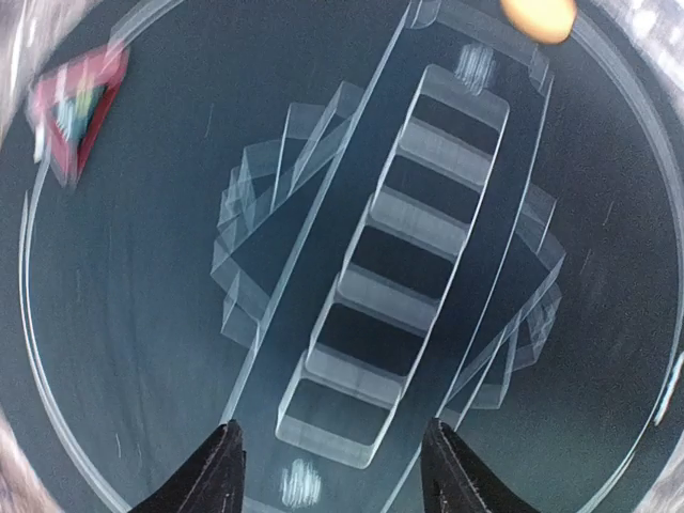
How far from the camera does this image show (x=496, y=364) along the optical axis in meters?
0.151

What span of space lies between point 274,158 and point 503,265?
0.112 metres

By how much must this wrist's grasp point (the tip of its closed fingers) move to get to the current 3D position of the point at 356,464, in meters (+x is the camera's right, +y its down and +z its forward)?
(0.010, 0.041, 0.053)

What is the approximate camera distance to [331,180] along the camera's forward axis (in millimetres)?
153

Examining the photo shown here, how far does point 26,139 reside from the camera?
15.0 cm

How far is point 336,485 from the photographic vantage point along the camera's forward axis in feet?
0.479

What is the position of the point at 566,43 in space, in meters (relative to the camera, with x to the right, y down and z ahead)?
(0.140, -0.128, 0.161)

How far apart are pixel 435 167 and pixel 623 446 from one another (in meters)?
0.200

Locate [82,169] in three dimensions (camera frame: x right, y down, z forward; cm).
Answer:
(-12.5, -4.4, 15.0)

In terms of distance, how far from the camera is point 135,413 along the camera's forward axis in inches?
5.71

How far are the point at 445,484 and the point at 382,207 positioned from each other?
10.9 cm

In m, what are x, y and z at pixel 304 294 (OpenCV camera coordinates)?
(-0.012, 0.015, 0.150)

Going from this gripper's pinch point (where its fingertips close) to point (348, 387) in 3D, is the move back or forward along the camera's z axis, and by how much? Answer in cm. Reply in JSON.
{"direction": "forward", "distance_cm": 5.5}

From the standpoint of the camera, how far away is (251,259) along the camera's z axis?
0.150 m

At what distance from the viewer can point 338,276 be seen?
5.94 inches

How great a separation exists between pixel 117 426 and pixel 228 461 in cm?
10.9

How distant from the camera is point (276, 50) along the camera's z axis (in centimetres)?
15.5

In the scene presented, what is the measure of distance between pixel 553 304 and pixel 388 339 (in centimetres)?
8.3

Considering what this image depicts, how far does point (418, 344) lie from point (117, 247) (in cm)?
14.2

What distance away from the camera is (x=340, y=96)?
15.5cm

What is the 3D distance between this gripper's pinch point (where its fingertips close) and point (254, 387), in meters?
0.064

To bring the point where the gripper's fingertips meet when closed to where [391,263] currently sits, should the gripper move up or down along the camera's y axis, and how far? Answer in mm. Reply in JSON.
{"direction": "up", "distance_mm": 49}
